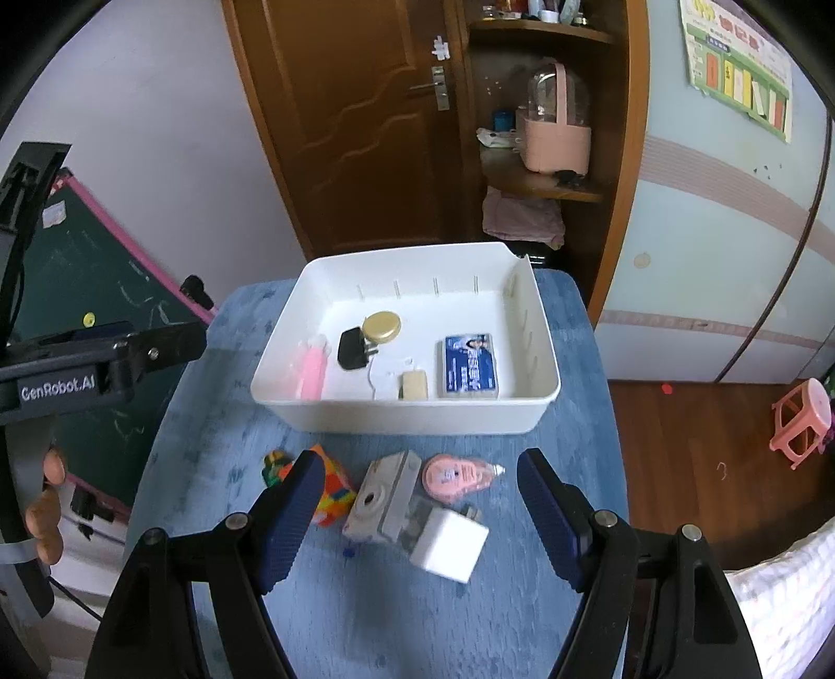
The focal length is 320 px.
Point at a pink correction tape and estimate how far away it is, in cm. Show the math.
Pixel: (457, 476)
Endpoints: (458, 502), (464, 458)
Apparent size = sqrt((464 - 458)**2 + (502 - 458)**2) = 44 px
Actual size ~ 4.3 cm
Distance from the camera = focal length * actual size / apparent size = 320 * 4.3 / 44 = 31.3 cm
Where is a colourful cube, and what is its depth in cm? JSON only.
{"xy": [334, 491], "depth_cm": 26.5}
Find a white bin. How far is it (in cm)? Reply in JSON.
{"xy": [282, 402], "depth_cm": 29.8}
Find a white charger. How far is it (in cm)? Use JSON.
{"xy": [449, 546], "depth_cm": 23.7}
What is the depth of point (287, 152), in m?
1.07
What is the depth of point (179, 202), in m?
0.70
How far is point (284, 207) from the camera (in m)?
1.28
